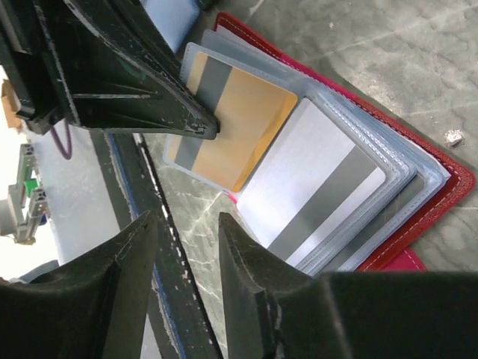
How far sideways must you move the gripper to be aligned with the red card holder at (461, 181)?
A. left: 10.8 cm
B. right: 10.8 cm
B.
